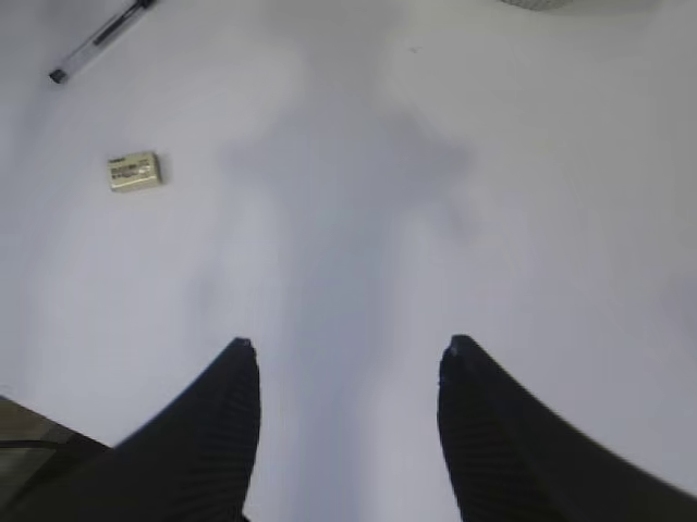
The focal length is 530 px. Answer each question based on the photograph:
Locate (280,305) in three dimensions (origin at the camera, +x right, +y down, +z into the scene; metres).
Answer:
(-0.048, 0.044, 0.365)

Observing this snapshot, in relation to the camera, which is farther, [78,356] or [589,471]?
[78,356]

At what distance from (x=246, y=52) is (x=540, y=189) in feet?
0.751

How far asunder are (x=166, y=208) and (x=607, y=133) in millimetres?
309

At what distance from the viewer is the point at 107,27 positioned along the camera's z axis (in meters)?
0.391

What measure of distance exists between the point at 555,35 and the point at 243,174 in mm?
241

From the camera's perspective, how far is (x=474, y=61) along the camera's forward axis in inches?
14.91

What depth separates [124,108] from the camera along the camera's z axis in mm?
386

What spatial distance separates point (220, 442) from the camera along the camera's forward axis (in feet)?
0.289

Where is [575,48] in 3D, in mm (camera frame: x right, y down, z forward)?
(157, -135, 377)

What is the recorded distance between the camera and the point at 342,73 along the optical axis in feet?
1.253

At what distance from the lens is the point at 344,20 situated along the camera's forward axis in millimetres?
387

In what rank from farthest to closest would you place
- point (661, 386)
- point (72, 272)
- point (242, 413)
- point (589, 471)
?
point (72, 272) → point (661, 386) → point (242, 413) → point (589, 471)

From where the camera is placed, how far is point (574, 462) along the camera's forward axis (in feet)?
0.233

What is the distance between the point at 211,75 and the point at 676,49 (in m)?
0.327

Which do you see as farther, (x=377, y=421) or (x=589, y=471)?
(x=377, y=421)

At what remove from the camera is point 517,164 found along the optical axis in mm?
368

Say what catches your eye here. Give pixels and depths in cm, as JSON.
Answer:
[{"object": "eraser", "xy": [135, 170], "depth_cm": 36.9}]
